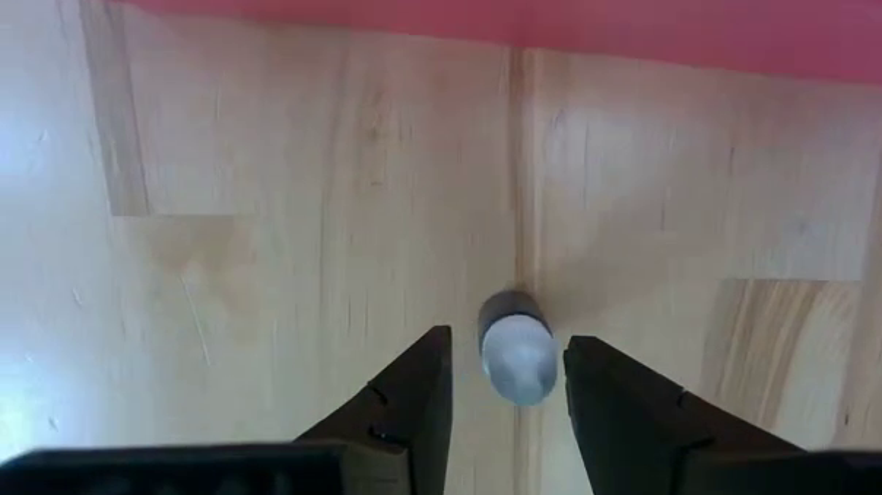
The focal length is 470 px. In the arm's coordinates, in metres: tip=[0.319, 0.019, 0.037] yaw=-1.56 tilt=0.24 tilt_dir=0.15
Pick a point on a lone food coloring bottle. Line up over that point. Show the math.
Lone food coloring bottle: at (514, 352)
Where the gripper would land: (514, 349)
Error right in the image ≈ 0.000 m
Error up in the image ≈ 0.001 m
Image right, in the arm's axes = (cos(yaw), sin(yaw)) = (cos(-1.56), sin(-1.56)) = (0.011, -1.000)
Image up, in the arm's axes = (-sin(yaw), cos(yaw)) = (1.000, 0.011)
Move = error right × image right + error up × image up = 0.000 × (0.011, -1.000) + 0.001 × (1.000, 0.011) = (0.001, 0.000) m
Goal = tip + move = (0.319, 0.019) + (0.001, 0.000) = (0.320, 0.019) m
Distance to move = √(0.001² + 0.000²) = 0.001 m
Lined up before moving (within 0.02 m)? 0.001 < 0.02, so yes
